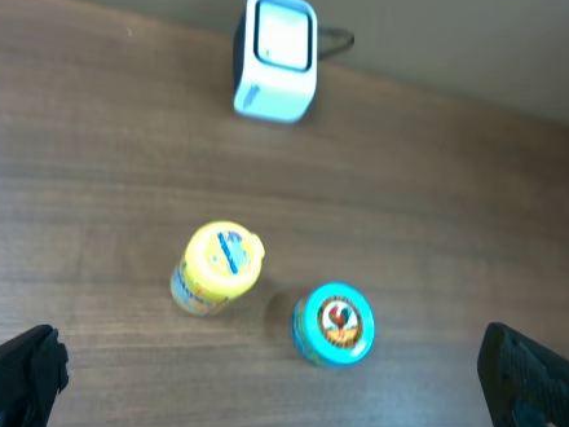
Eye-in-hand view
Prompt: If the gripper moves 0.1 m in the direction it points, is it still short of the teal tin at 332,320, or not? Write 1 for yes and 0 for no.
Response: 1

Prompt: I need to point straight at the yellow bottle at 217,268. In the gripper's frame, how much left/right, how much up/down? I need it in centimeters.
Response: left: 3.9 cm, then down: 10.5 cm

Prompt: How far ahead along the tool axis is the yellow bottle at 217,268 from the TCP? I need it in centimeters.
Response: 17.8 cm

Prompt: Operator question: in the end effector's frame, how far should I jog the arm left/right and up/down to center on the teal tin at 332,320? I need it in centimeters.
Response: right: 5.5 cm, then down: 19.5 cm

